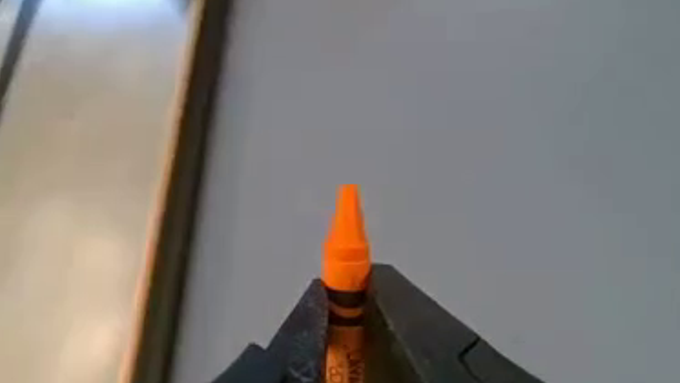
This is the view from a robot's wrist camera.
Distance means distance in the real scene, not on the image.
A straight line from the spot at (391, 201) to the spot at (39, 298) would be 1.344 metres long.
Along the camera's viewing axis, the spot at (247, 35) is 0.448 metres out.
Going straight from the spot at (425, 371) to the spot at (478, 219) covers 0.279 metres.
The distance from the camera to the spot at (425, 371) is 0.068 metres.
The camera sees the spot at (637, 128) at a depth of 0.342 metres.
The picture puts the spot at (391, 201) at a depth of 0.357 metres.
